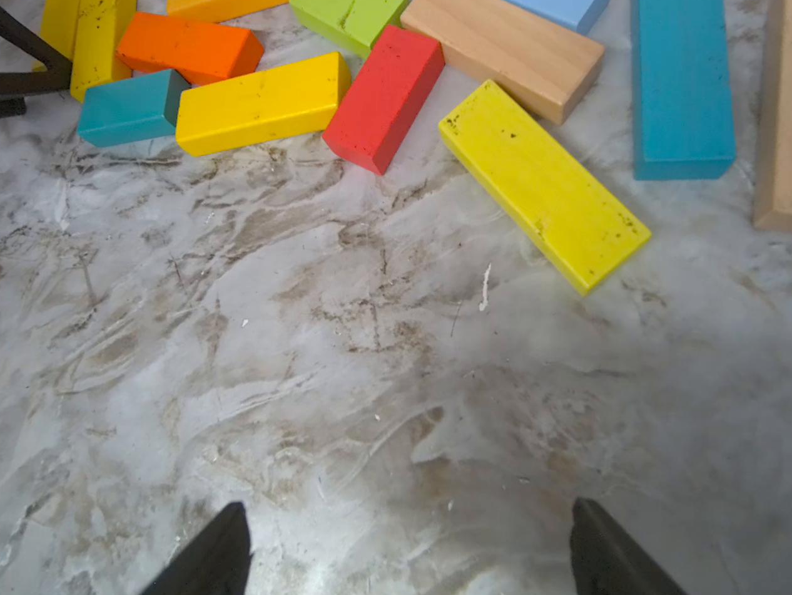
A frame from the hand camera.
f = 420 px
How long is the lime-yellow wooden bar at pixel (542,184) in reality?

I'd guess 88 mm.

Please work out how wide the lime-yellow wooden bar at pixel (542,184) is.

About 31 mm, judging by the image.

